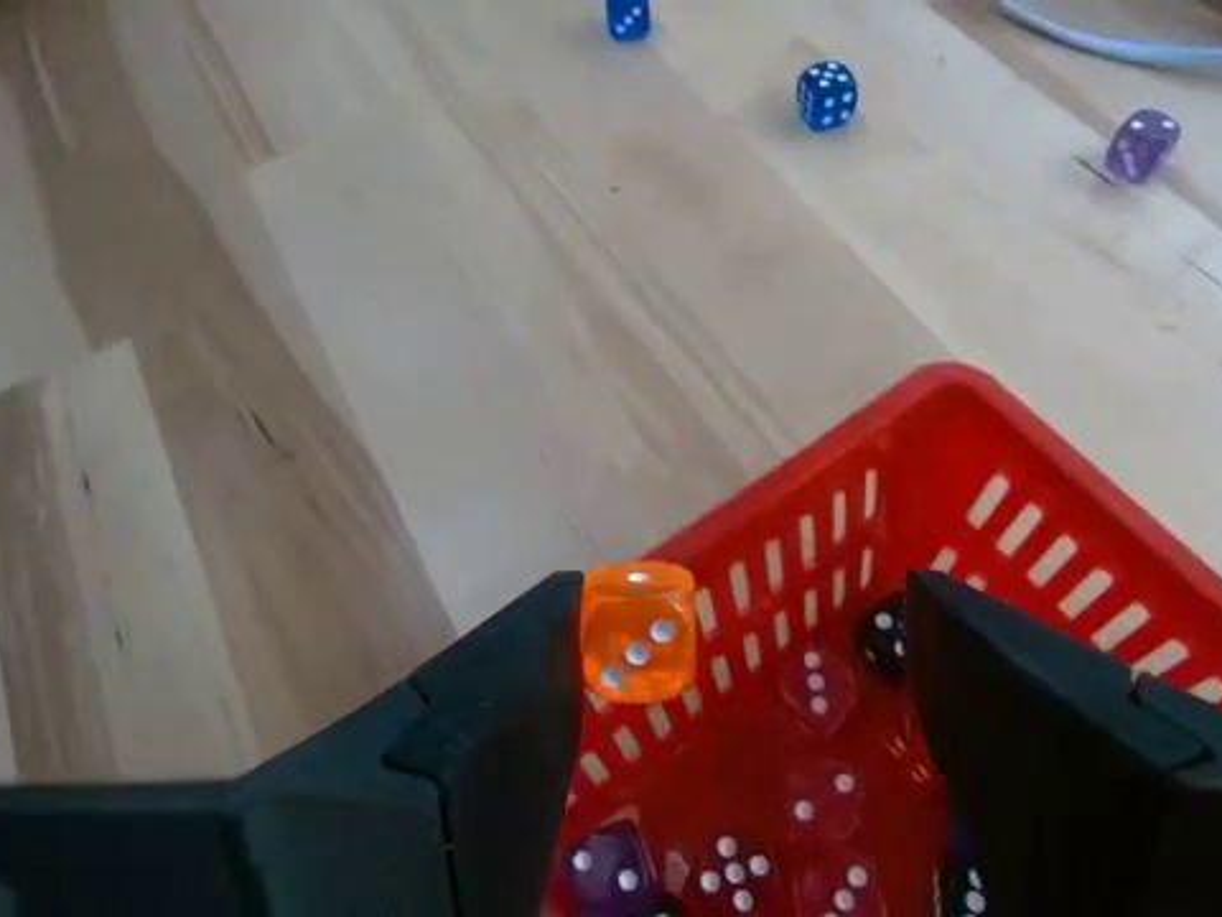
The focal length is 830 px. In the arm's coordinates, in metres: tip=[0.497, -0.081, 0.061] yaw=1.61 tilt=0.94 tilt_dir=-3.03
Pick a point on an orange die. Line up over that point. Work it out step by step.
Orange die: at (640, 632)
Going straight down, the gripper lands at: (764, 718)
Error right in the image ≈ -0.015 m
Error up in the image ≈ -0.005 m (measured parallel to the ground, though from here the point appears above the landing spot)
Image right, in the arm's axes = (cos(yaw), sin(yaw)) = (cos(1.61), sin(1.61)) = (-0.039, 0.999)
Image up, in the arm's axes = (-sin(yaw), cos(yaw)) = (-0.999, -0.039)
Move = error right × image right + error up × image up = -0.015 × (-0.039, 0.999) + (-0.005) × (-0.999, -0.039) = (0.006, -0.015) m
New position = tip + move = (0.497, -0.081) + (0.006, -0.015) = (0.503, -0.096) m
Length of the move = √(0.006² + (-0.015)²) = 0.016 m
Lined up before the move (within 0.02 m)? 0.016 < 0.02, so yes
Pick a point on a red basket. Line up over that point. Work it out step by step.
Red basket: at (1045, 551)
Going straight down, the gripper lands at: (764, 718)
Error right in the image ≈ 0.048 m
Error up in the image ≈ 0.018 m
Image right, in the arm's axes = (cos(yaw), sin(yaw)) = (cos(1.61), sin(1.61)) = (-0.039, 0.999)
Image up, in the arm's axes = (-sin(yaw), cos(yaw)) = (-0.999, -0.039)
Move = error right × image right + error up × image up = 0.048 × (-0.039, 0.999) + 0.018 × (-0.999, -0.039) = (-0.020, 0.047) m
New position = tip + move = (0.497, -0.081) + (-0.020, 0.047) = (0.477, -0.034) m
Length of the move = √((-0.020)² + 0.047²) = 0.051 m
Lined up before the move (within 0.02 m)? 0.051 ≥ 0.02, so no
